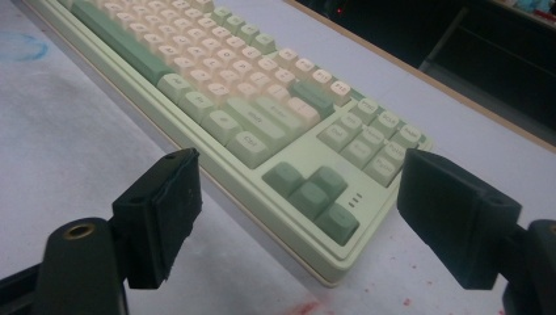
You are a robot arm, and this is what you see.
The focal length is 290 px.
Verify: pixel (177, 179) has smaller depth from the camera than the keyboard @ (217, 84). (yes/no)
yes
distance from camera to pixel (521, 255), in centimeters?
6.3 cm
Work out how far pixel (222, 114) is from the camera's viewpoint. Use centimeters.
18.1 cm
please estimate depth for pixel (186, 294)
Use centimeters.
13.1 cm
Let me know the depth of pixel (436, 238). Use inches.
3.3 in
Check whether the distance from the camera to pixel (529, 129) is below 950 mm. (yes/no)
no
